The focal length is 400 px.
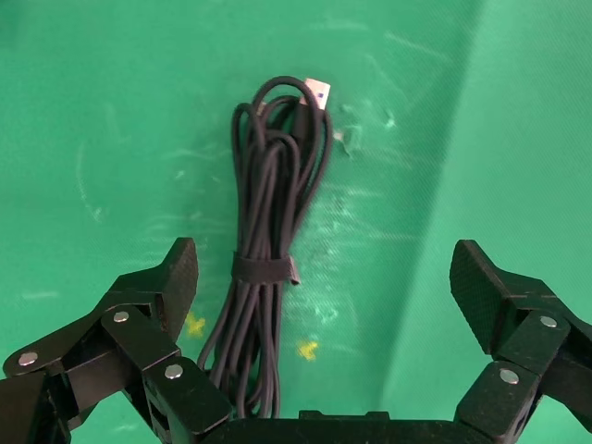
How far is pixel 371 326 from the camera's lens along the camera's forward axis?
25.1 cm

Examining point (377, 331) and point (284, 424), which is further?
point (377, 331)

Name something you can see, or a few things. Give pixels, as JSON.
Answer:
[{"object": "data cable", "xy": [265, 268]}]

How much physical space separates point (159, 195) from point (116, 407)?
128 millimetres

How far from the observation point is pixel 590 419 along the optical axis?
0.100 meters

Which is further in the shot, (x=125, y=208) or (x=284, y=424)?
(x=125, y=208)

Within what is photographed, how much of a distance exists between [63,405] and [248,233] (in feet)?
0.423

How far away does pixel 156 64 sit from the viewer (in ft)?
0.705

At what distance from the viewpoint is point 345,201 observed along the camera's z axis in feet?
0.792

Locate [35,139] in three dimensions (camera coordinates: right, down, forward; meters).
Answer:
(-0.139, -0.044, 0.216)

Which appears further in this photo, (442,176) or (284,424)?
(442,176)

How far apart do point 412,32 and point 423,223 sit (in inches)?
4.36

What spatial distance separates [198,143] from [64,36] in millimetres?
85

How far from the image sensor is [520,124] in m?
0.240

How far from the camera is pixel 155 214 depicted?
0.225 metres

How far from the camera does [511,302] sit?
0.114 meters

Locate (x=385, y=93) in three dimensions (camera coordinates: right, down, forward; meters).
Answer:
(0.052, -0.075, 0.234)

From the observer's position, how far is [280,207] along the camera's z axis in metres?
0.222
